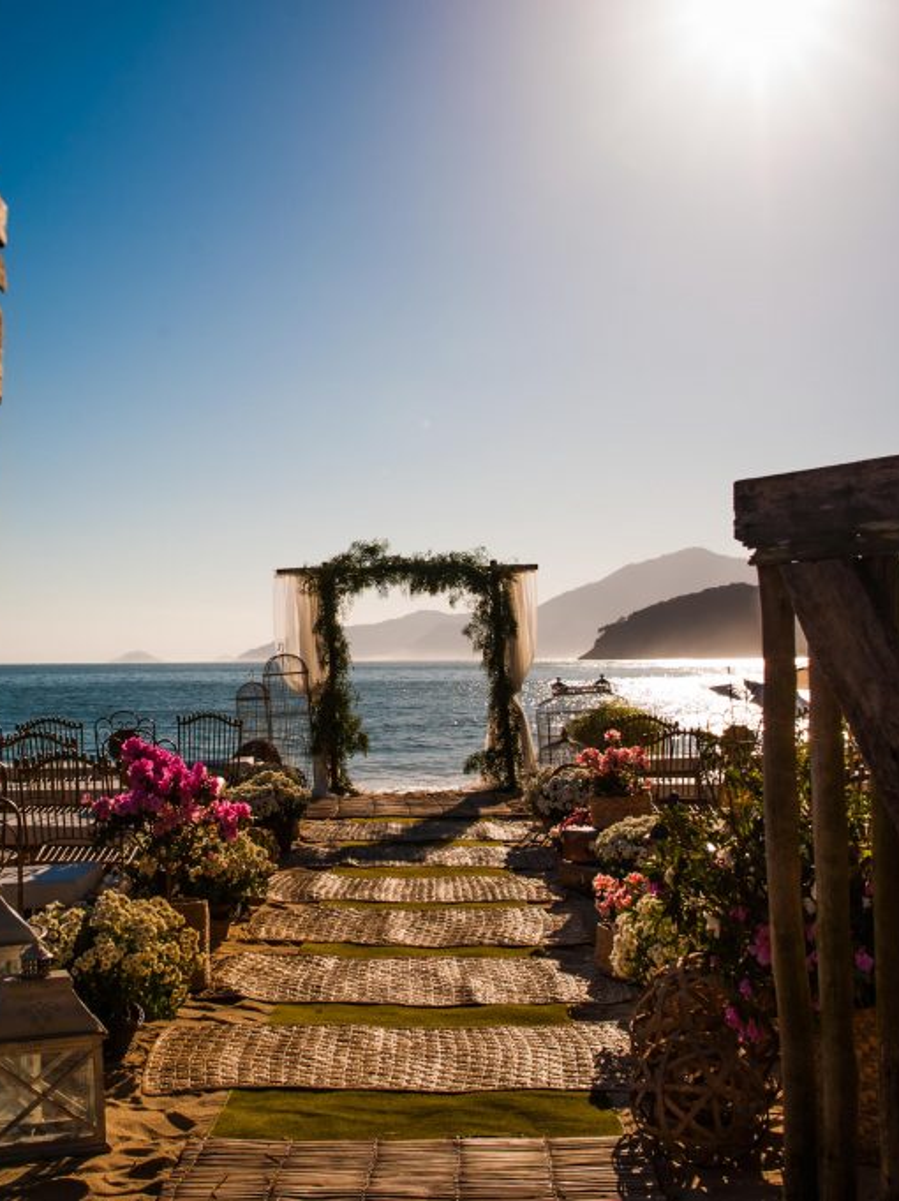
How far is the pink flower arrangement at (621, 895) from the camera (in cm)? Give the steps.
Opposite edges: (594, 894), (656, 894)
Physical size ≈ 35.9 cm
Size in the image = 656 - 594 = 62 px
Focal length ≈ 1050 px
Depth = focal length * physical size / size in the image = 1050 * 35.9 / 62 = 608.0 cm
